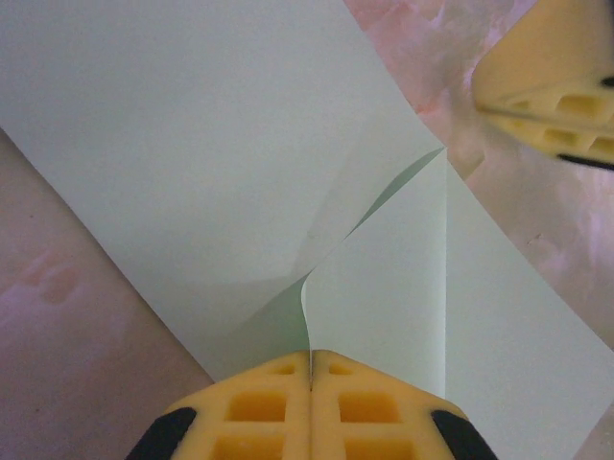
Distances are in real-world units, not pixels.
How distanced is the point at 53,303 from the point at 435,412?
75 millimetres

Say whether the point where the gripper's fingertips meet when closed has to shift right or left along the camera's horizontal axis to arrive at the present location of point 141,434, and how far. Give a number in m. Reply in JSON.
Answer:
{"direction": "left", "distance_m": 0.036}

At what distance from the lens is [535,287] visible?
14.0 centimetres

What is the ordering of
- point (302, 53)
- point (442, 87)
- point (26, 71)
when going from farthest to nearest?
point (442, 87), point (302, 53), point (26, 71)

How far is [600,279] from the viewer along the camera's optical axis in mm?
159

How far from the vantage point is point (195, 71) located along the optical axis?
0.094 meters

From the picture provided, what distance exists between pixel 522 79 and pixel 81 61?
112 mm

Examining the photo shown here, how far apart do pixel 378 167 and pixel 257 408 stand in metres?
0.075

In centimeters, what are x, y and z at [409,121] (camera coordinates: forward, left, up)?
(12.3, -3.3, 3.6)

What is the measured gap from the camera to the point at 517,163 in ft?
0.474

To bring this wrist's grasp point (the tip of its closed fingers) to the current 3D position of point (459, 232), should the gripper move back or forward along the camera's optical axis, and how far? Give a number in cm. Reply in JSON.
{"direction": "forward", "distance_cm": 3.1}

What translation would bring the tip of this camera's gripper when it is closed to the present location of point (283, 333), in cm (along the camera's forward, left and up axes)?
(0.0, 0.7, 0.3)

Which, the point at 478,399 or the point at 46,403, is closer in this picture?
the point at 46,403

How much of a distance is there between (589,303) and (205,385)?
0.155 meters

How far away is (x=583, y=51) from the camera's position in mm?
89

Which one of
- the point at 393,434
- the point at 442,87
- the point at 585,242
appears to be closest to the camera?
the point at 393,434

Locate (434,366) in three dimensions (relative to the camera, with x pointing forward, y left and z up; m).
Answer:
(0.114, -0.038, -0.041)

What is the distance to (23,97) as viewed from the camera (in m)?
0.078

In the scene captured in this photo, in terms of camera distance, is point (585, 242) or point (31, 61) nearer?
point (31, 61)

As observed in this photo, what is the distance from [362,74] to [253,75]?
36mm

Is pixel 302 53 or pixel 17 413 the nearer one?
pixel 17 413

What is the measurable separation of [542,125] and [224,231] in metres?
0.099

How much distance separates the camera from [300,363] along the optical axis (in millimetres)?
82

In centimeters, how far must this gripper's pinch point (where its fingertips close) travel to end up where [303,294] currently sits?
1.3

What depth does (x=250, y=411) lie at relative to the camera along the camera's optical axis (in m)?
0.073

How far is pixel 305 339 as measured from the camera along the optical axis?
0.320 feet

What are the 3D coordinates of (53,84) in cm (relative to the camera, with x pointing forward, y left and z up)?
(8.0, 5.5, 3.1)
